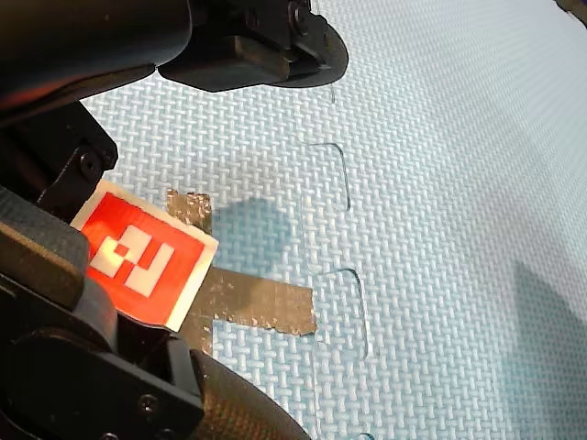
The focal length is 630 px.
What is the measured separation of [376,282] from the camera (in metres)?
0.213

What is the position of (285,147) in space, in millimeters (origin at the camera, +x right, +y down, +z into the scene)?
(10, -38, 227)

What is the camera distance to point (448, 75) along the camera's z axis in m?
0.309

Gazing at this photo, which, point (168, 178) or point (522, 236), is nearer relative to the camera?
point (168, 178)

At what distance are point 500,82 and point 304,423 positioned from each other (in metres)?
0.259

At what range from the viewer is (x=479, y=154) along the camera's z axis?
0.282 meters

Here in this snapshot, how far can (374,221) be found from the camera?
0.227m

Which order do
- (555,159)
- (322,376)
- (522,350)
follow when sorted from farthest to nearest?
(555,159), (522,350), (322,376)

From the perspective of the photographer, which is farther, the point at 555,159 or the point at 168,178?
the point at 555,159

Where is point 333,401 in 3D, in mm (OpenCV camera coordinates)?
(22, 46, 183)

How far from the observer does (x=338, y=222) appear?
0.220 metres

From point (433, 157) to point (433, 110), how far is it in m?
0.034

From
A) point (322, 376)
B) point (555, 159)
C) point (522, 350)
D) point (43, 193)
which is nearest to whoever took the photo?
point (43, 193)

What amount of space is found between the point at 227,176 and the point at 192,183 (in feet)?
0.046

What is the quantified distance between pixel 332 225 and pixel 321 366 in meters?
0.054

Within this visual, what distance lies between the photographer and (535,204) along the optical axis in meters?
0.284

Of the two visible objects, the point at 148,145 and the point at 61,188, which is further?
the point at 148,145

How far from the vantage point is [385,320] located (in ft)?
0.677

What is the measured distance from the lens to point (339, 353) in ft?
0.632

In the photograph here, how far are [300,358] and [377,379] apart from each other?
28mm

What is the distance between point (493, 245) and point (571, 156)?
13.5 centimetres

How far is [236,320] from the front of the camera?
0.183 metres

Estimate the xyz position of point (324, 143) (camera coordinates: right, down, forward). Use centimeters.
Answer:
(2.5, -4.2, 23.7)
